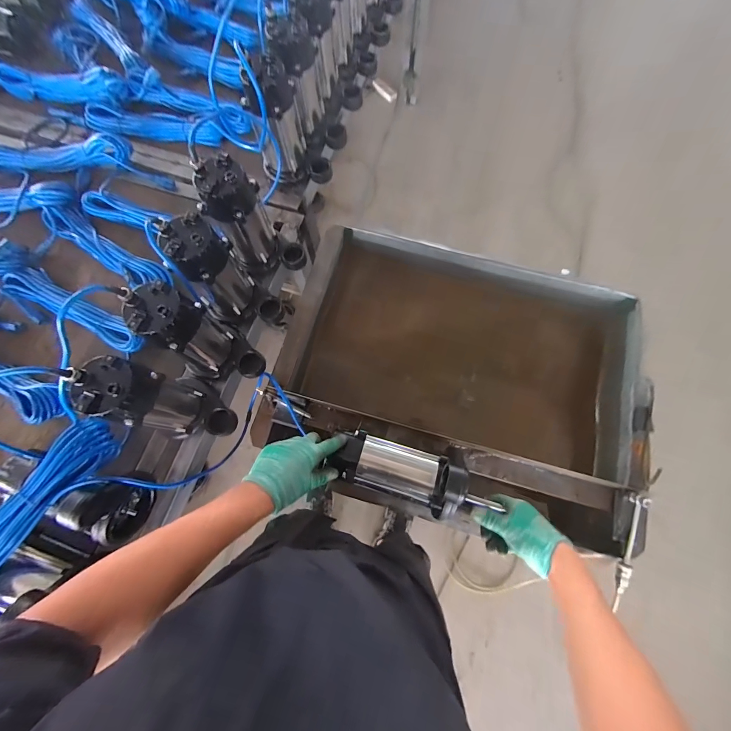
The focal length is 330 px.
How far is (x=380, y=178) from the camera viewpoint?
1707 millimetres

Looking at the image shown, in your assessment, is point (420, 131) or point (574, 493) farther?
point (420, 131)

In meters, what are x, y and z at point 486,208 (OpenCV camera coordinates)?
(0.668, -0.870, 1.844)

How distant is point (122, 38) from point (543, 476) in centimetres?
150.9

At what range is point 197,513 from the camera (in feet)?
1.41

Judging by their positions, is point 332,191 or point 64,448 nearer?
point 64,448

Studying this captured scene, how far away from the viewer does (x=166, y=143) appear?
85.6 cm

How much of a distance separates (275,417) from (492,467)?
1.438 ft

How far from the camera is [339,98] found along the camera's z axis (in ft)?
2.89

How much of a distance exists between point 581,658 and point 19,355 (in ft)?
3.68

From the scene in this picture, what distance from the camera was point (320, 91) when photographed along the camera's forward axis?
803 millimetres

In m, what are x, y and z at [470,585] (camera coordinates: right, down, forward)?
(0.400, 0.835, 1.265)

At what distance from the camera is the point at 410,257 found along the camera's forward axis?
81.6 centimetres

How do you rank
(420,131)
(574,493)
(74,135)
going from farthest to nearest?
(420,131) → (74,135) → (574,493)

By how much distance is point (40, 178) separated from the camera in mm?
774

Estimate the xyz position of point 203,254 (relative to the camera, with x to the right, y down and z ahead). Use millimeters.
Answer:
(-258, -177, 531)

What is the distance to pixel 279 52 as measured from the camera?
0.65 meters

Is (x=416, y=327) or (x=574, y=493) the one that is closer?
(x=574, y=493)

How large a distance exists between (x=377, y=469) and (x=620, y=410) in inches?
21.60

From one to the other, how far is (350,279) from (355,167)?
3.831ft

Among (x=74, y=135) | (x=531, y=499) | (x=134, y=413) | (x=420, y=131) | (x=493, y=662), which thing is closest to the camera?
(x=134, y=413)

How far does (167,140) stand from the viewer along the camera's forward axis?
2.801 ft

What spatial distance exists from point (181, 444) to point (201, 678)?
0.53 meters
